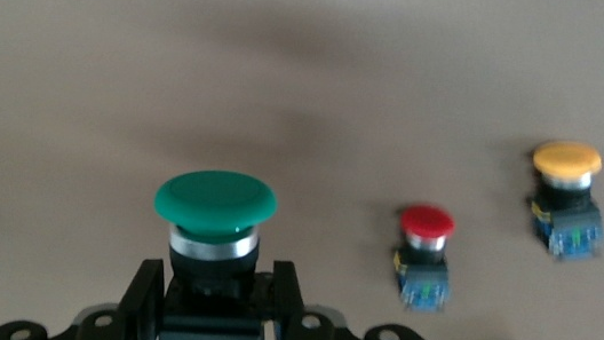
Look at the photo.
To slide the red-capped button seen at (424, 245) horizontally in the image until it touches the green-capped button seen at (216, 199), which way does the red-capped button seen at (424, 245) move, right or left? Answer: Left.
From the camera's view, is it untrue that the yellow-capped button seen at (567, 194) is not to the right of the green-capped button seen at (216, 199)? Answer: Yes.
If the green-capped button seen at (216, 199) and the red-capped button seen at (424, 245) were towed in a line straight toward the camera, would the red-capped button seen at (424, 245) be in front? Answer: No.
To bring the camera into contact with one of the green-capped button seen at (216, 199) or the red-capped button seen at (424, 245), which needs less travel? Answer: The green-capped button.
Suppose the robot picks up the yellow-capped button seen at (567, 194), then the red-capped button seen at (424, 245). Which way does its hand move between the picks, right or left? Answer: Left.
